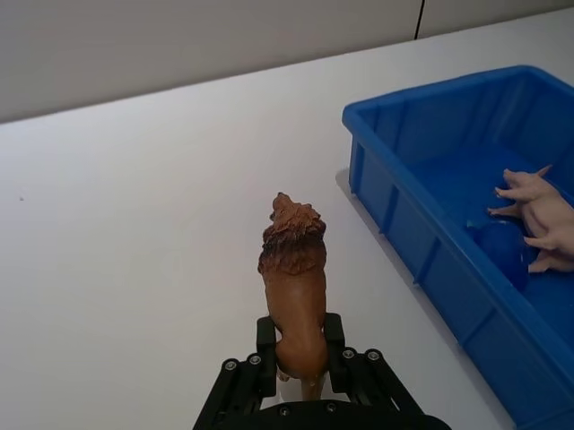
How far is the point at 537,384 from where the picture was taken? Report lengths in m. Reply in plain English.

The camera sees the point at 537,384 at a depth of 0.152 m.

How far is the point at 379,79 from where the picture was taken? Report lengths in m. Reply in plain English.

The camera sees the point at 379,79 at a depth of 0.426 m.

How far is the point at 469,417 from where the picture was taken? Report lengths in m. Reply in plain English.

The camera sees the point at 469,417 at a depth of 0.184 m.

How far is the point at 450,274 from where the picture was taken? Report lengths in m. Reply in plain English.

The camera sees the point at 450,274 at a depth of 0.190 m.

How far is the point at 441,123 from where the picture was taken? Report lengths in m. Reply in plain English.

The camera sees the point at 441,123 at a depth of 0.289 m.

